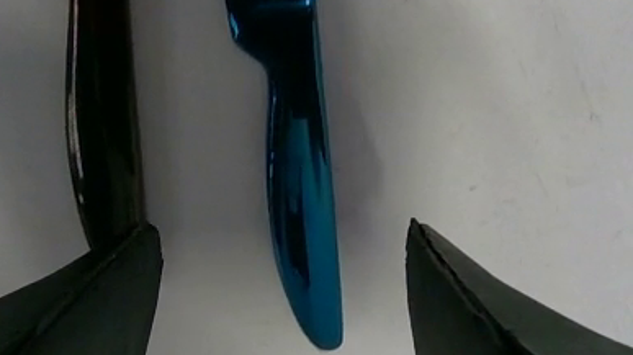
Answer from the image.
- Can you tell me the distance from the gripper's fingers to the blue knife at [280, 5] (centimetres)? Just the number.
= 5.1
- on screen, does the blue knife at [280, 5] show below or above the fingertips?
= above
